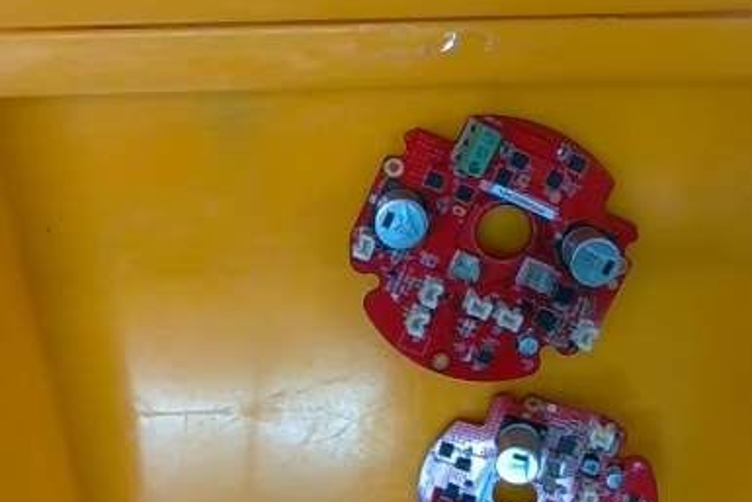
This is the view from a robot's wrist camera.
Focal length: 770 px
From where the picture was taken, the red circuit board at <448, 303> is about 0.258 meters away.
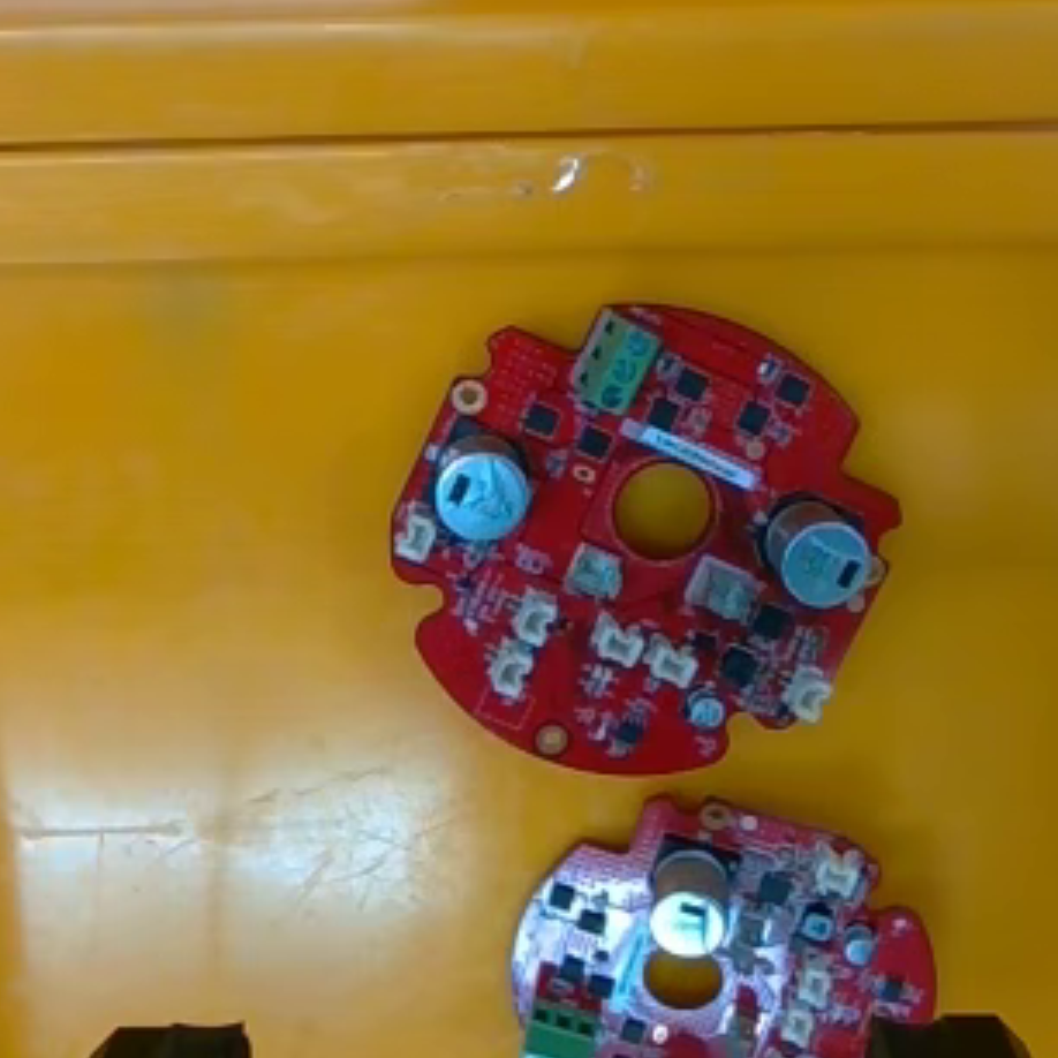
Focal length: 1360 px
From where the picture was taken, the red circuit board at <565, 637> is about 0.258 meters away.
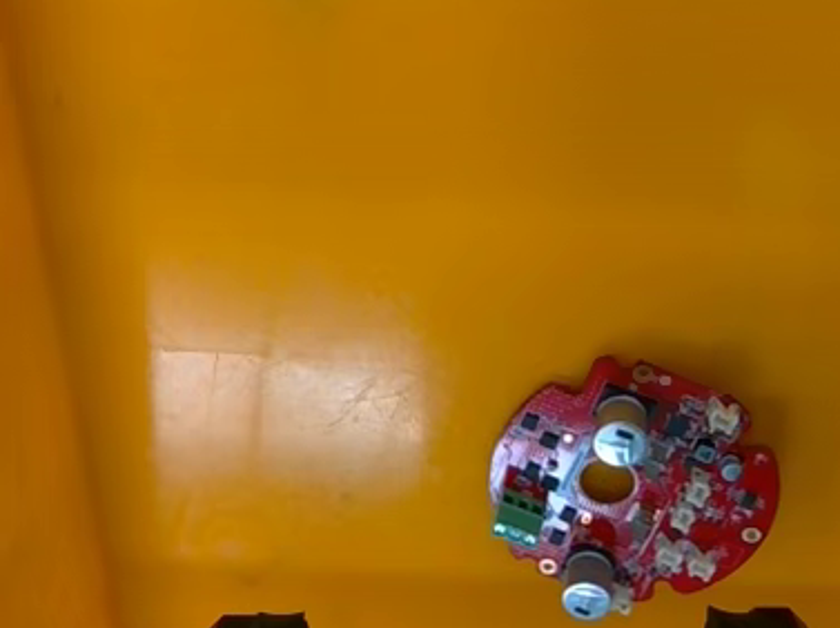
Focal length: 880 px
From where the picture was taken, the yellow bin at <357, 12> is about 0.223 meters away.
